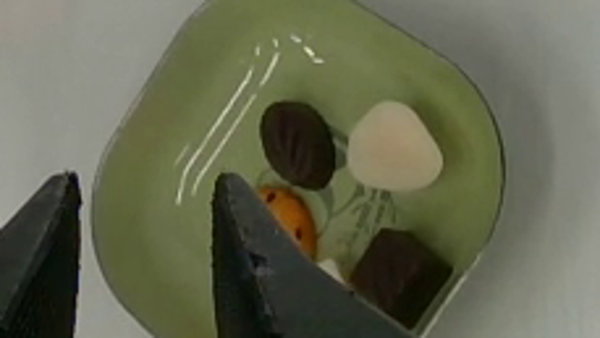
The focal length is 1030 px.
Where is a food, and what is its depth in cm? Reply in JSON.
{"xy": [297, 134], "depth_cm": 38.8}
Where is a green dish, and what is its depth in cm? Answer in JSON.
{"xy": [273, 40], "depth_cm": 39.7}
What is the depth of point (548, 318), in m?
0.338
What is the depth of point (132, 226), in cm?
41.0
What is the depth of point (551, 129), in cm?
35.0
